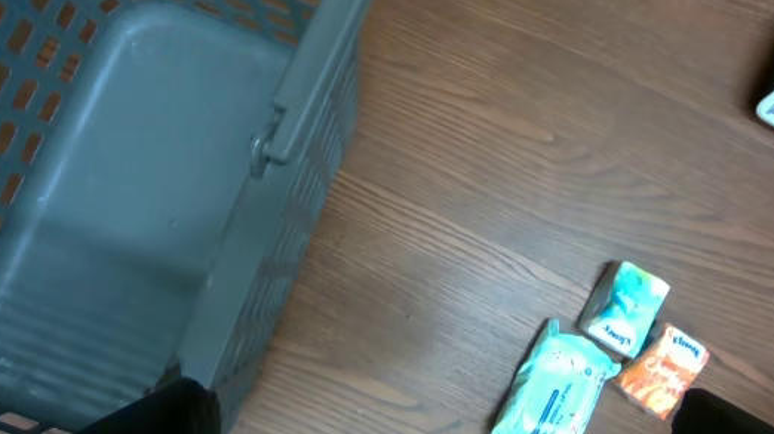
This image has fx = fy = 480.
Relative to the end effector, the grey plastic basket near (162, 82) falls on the left.
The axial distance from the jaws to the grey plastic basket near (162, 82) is 14.6 inches.
